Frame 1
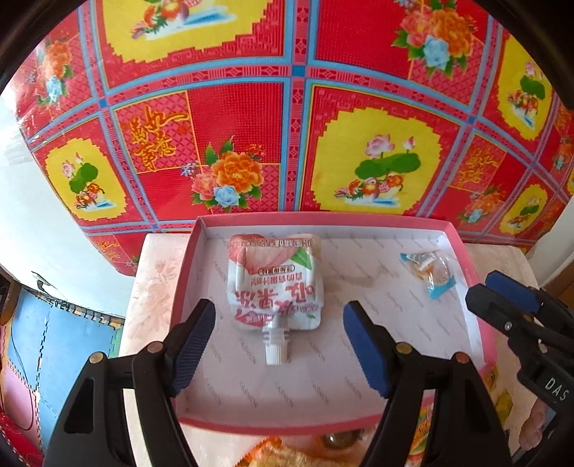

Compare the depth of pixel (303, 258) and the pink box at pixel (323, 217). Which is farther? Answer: pink box at pixel (323, 217)
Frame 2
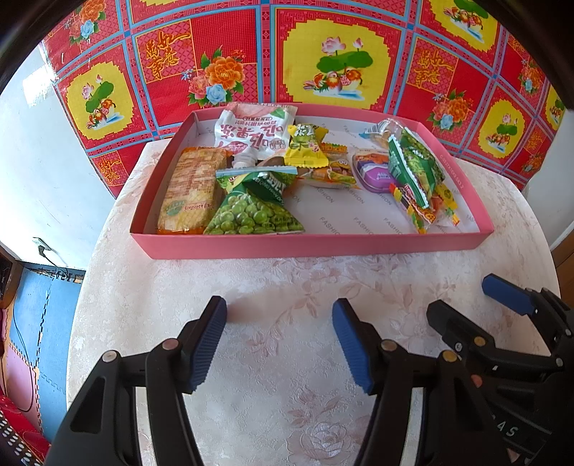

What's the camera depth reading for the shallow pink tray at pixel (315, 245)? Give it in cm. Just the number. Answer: 12.3
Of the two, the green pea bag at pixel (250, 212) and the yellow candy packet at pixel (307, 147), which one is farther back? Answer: yellow candy packet
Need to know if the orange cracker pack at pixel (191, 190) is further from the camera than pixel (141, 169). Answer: No.
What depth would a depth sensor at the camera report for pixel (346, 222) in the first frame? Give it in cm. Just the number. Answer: 20.4
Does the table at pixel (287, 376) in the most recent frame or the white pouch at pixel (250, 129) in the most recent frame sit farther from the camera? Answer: white pouch
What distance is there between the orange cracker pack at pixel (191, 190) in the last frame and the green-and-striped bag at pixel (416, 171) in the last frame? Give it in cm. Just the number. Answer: 16.0
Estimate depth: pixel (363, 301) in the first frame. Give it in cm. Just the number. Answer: 17.7
